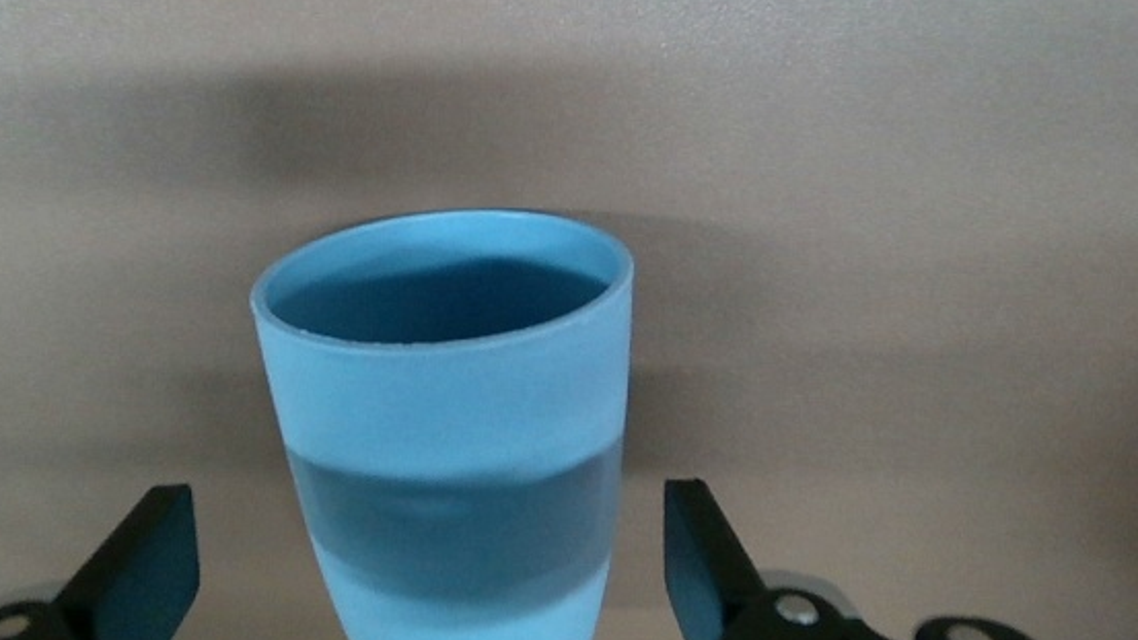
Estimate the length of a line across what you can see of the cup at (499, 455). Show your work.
Real size ≈ 7.2 cm
Endpoints: (289, 455), (620, 455)
Size in the image = 620 - 289 = 331 px
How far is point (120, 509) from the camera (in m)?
0.234
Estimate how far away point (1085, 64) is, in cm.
18.5
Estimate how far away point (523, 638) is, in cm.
16.8
